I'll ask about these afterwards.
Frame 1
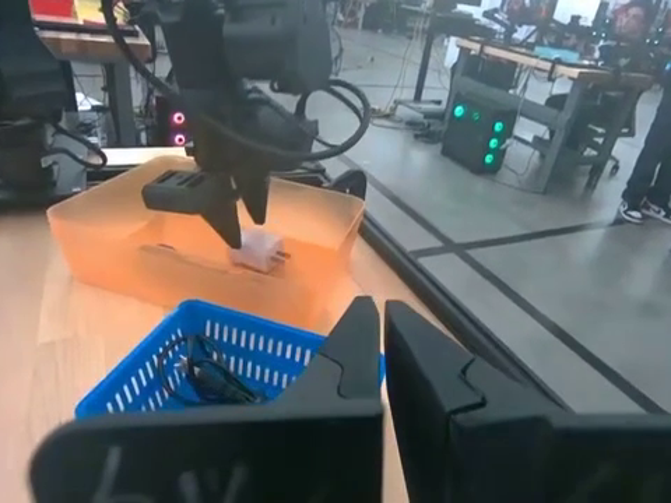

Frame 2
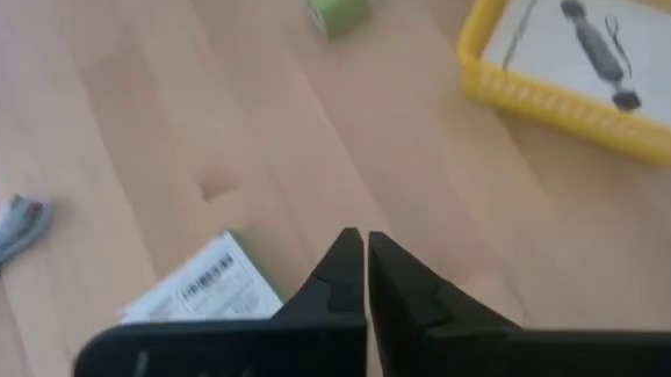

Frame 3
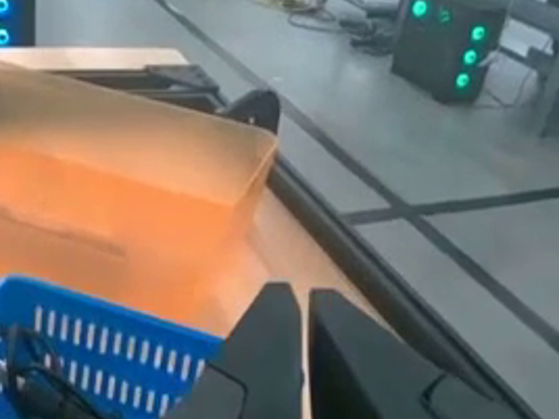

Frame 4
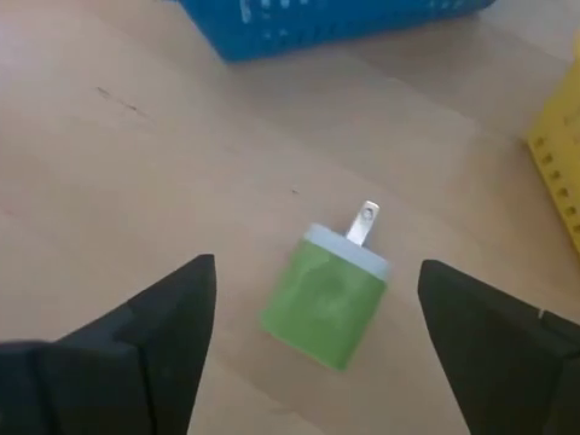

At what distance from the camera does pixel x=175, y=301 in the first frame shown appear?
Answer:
Approximately 412mm.
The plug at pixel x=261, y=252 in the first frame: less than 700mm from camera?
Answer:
Yep.
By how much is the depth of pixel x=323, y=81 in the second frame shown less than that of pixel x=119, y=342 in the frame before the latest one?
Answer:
71mm.
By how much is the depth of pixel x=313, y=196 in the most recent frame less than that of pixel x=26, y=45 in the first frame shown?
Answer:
321mm.
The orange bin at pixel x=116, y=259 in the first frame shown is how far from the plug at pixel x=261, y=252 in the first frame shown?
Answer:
Approximately 130mm.
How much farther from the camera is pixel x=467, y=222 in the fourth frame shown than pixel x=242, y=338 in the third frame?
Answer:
75mm.
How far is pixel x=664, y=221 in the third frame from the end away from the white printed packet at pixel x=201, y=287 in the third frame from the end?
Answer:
Approximately 270mm.
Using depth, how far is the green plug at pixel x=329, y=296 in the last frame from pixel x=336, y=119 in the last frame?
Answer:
Approximately 84mm.
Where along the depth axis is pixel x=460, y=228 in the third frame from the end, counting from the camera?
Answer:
Approximately 227mm.
